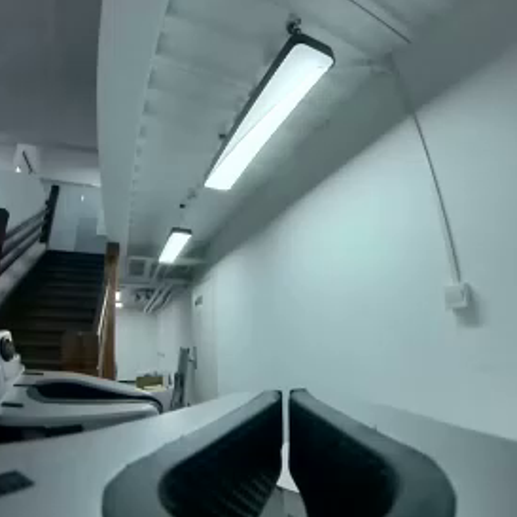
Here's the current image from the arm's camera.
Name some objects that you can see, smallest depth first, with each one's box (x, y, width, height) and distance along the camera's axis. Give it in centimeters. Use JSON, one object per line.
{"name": "white wall socket", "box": [445, 282, 27, 30], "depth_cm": 94.2}
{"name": "tube ceiling light", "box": [205, 28, 130, 163], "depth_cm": 97.6}
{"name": "tube ceiling light", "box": [159, 229, 32, 36], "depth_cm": 281.7}

